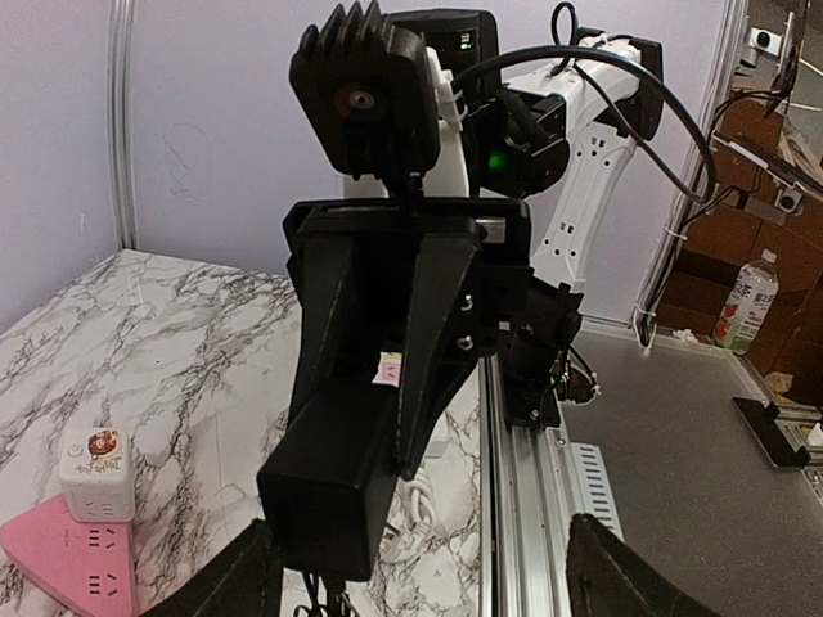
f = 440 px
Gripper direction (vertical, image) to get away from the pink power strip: up.
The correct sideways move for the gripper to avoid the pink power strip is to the right.
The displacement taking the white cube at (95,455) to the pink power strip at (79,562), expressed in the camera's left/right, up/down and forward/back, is 0.5 inches left, 3.1 inches down and 1.2 inches back.
